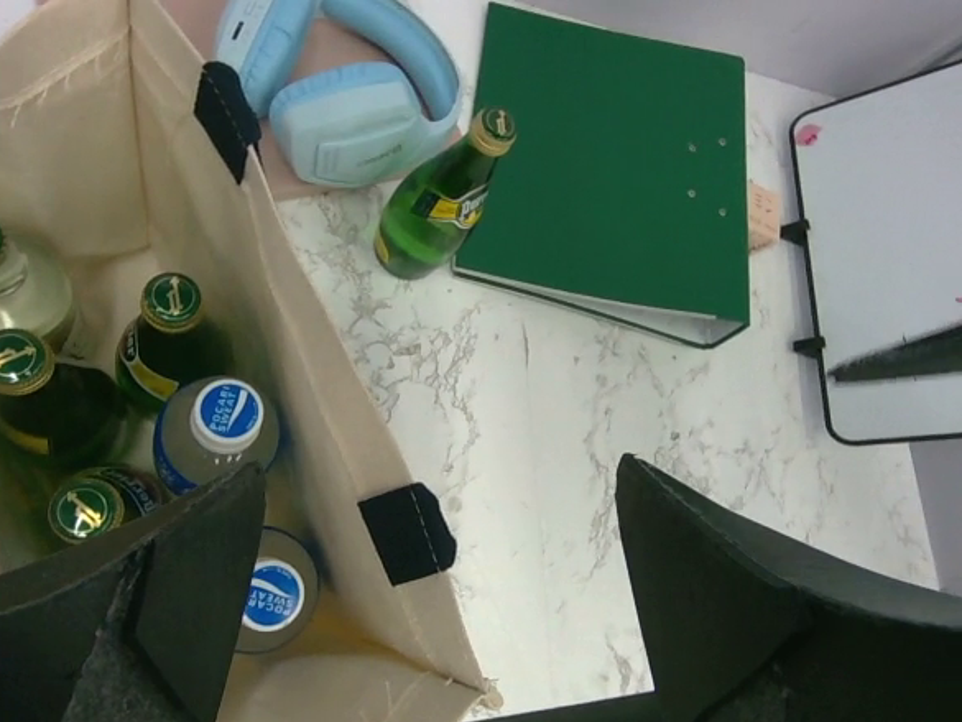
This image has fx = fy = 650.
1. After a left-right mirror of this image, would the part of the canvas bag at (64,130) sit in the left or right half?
Right.
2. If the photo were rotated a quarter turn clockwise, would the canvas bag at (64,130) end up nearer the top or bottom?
Top.
